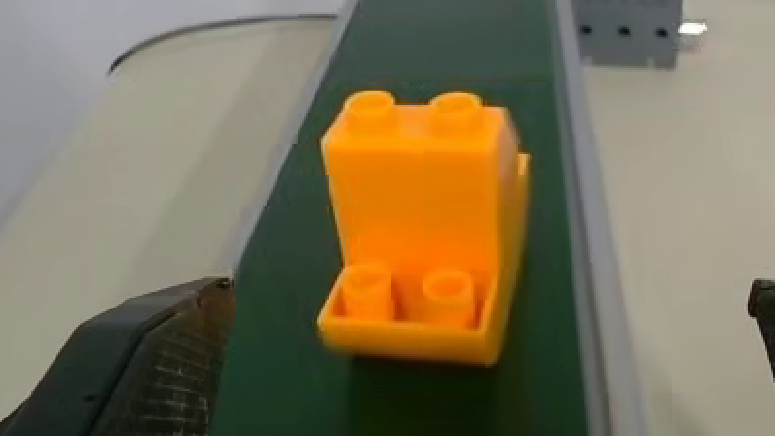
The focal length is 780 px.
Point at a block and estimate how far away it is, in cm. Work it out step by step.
Location: (423, 232)
Edge pixels: (421, 361), (426, 105)
Apparent span = sqrt((426 - 421)^2 + (361 - 105)^2) = 256 px
Actual span: about 4.6 cm
Distance from the camera = focal length * actual span / apparent span = 780 * 4.6 / 256 = 14.0 cm
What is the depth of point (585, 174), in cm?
19.2
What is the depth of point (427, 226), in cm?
13.8
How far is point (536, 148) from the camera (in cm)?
20.3
